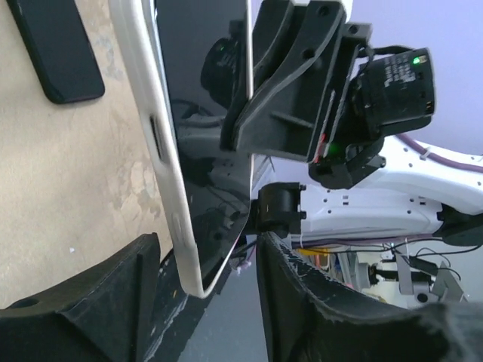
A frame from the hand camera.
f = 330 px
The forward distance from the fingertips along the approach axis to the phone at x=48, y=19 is 26.6 centimeters.
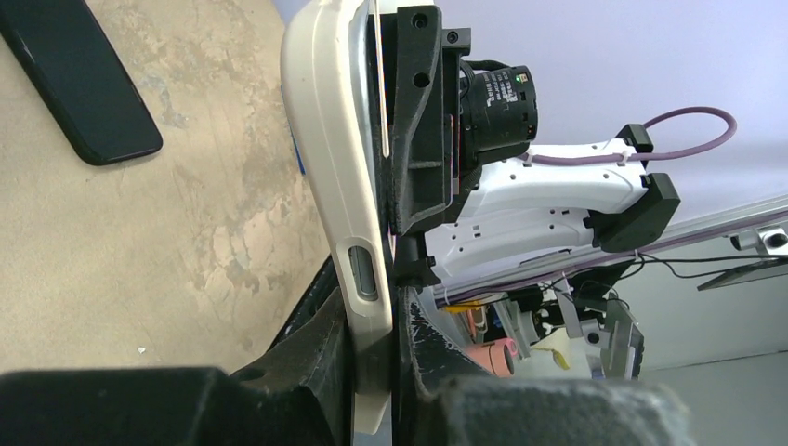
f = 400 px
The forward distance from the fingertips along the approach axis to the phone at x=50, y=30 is 23.9 centimeters.
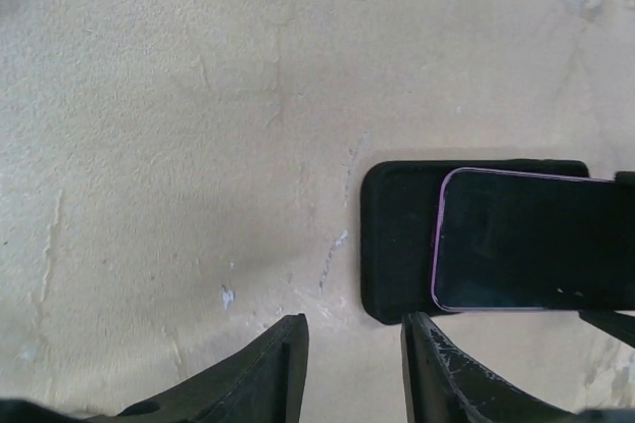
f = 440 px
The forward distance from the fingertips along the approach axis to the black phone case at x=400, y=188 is 7.0 centimeters.
